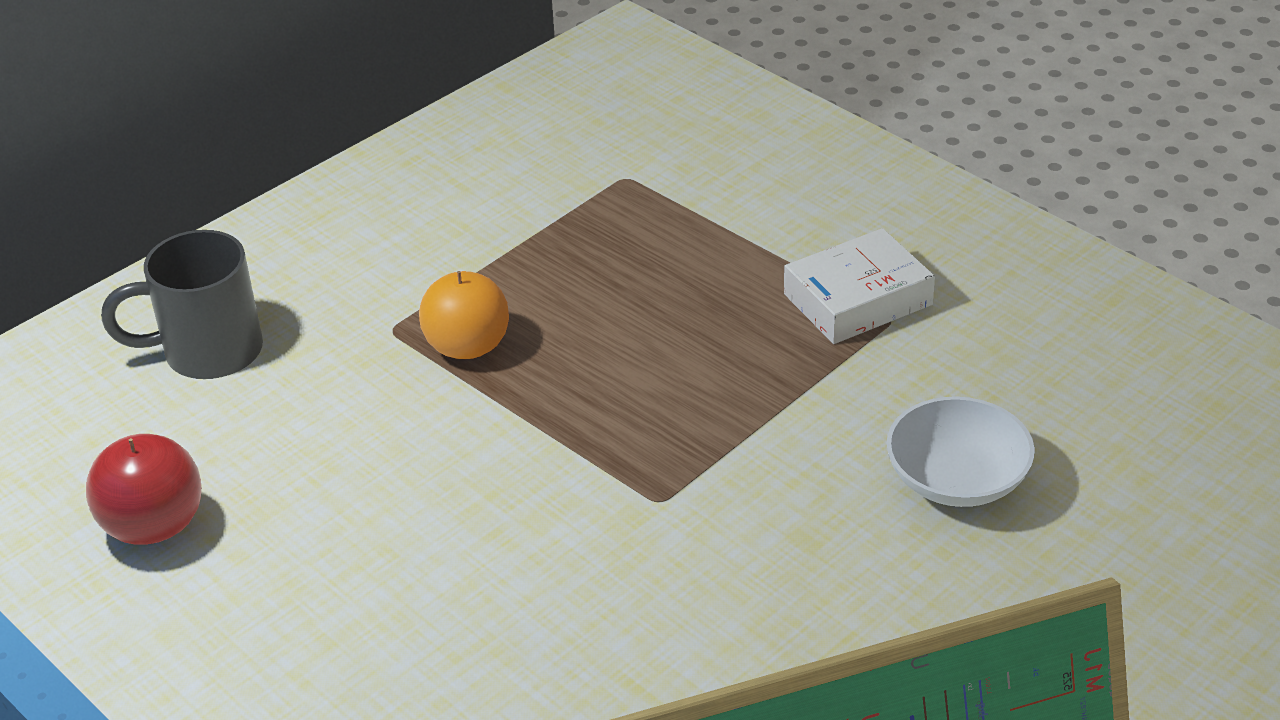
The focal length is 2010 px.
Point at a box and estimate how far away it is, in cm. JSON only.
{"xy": [858, 285], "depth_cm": 145.8}
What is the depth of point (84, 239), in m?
1.664
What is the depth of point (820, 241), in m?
1.547
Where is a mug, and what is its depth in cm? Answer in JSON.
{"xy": [196, 317], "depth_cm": 141.2}
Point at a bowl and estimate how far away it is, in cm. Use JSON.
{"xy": [960, 450], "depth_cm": 136.1}
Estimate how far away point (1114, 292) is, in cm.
148.8
